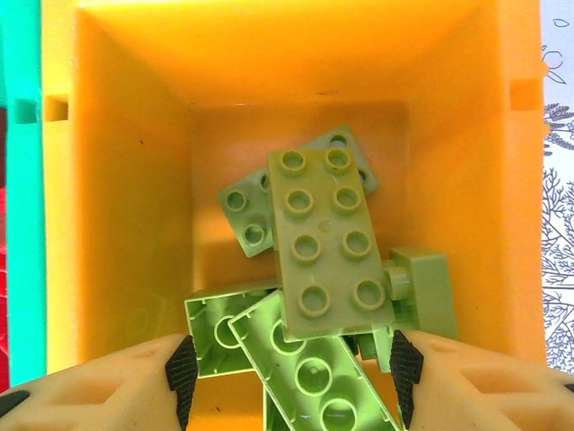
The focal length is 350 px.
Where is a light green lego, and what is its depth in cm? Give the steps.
Location: (317, 385)
Edge pixels: (273, 400), (350, 351)
Size in pixels = sqrt((350 - 273)^2 + (400 - 351)^2) = 91 px
Real size ≈ 3.1 cm
Depth = focal length * real size / size in pixels = 350 * 3.1 / 91 = 11.9 cm
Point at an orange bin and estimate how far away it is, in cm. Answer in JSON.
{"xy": [172, 96], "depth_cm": 13.7}
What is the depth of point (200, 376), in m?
0.14
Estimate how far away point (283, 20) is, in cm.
9.6
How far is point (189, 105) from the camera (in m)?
0.15
